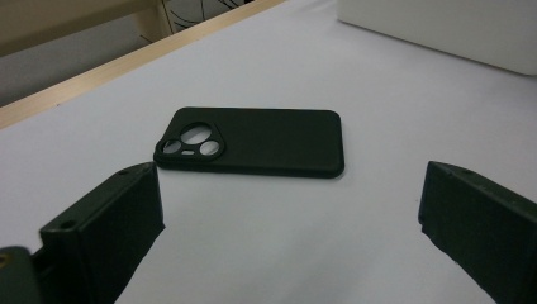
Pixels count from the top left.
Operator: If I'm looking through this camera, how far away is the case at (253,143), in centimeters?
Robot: 24.1 centimeters
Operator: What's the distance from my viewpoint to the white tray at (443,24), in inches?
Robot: 12.5 inches
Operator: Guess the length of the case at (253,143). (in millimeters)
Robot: 162 millimeters
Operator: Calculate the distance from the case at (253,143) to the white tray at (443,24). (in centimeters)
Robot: 27.1 centimeters
